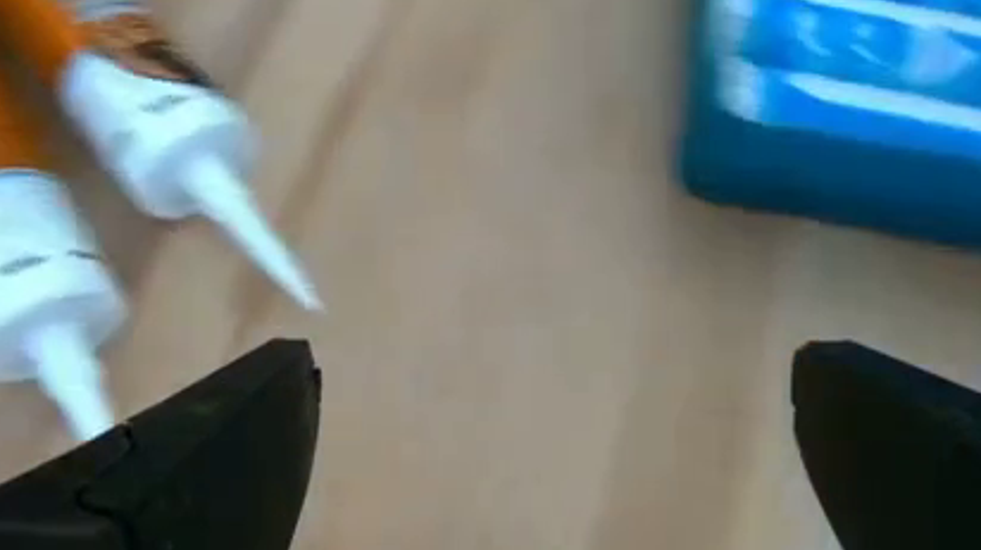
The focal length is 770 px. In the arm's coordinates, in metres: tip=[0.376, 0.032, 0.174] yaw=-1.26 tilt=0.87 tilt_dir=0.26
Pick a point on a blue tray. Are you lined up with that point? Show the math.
Blue tray: pixel (953, 55)
Going straight down, the gripper lands at: (480, 528)
Offset right in the image: about 0.180 m
Offset up in the image: about 0.164 m
Image right, in the arm's axes = (cos(yaw), sin(yaw)) = (cos(-1.26), sin(-1.26)) = (0.306, -0.952)
Image up, in the arm's axes = (-sin(yaw), cos(yaw)) = (0.952, 0.306)
Move = offset right * image right + offset up * image up = 0.180 * (0.306, -0.952) + 0.164 * (0.952, 0.306) = (0.211, -0.121) m
New position = tip + move = (0.376, 0.032) + (0.211, -0.121) = (0.587, -0.089) m
Length of the move = sqrt(0.211^2 + (-0.121)^2) = 0.243 m
Lined up (within 0.02 m)? 0.243 >= 0.02, so no
